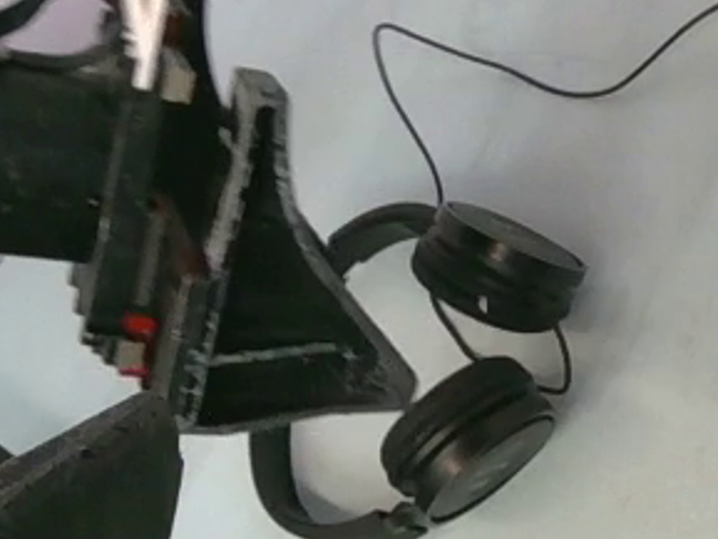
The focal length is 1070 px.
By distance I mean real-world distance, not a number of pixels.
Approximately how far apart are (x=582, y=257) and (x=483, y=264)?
0.069 meters

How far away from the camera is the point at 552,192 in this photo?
0.490 metres

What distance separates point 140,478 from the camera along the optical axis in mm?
137

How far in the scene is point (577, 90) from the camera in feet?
1.666

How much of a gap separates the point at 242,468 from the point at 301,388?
8.67 inches

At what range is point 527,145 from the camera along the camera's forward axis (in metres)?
0.511

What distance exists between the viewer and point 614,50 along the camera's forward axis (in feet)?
1.657

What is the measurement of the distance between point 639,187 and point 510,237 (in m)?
0.076

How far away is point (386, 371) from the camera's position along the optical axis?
334 millimetres

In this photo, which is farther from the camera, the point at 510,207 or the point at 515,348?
the point at 510,207

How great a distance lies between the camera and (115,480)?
0.130 meters

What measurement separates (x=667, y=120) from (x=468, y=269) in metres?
0.126

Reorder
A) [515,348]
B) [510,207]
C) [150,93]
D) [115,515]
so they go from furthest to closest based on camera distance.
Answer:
[510,207], [515,348], [150,93], [115,515]

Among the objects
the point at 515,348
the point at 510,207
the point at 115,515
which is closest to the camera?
the point at 115,515

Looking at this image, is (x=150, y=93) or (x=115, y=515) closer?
(x=115, y=515)

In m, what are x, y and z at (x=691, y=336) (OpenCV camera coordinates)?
(0.133, 0.027, 0.414)

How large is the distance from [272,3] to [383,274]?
24.8 centimetres

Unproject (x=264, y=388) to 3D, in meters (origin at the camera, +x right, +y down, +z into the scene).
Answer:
(-0.026, 0.035, 0.320)

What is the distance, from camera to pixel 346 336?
1.059 feet

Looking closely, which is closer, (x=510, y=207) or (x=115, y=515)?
(x=115, y=515)

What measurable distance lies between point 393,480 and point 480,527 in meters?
0.053

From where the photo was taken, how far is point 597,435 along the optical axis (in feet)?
1.377

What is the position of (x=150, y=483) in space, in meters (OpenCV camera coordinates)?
(-0.026, 0.028, 0.142)
